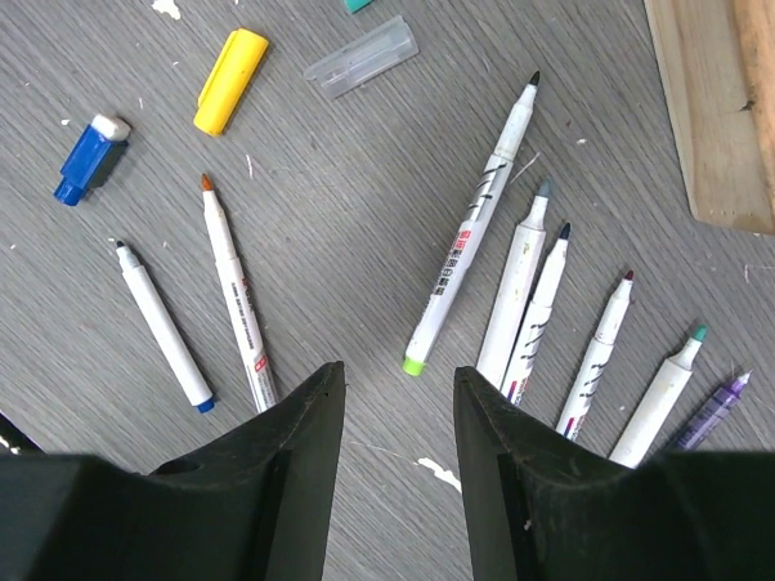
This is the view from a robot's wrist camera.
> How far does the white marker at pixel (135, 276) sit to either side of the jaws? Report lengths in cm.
Left by 11.4 cm.
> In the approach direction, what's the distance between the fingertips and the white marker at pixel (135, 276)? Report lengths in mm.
69 mm.
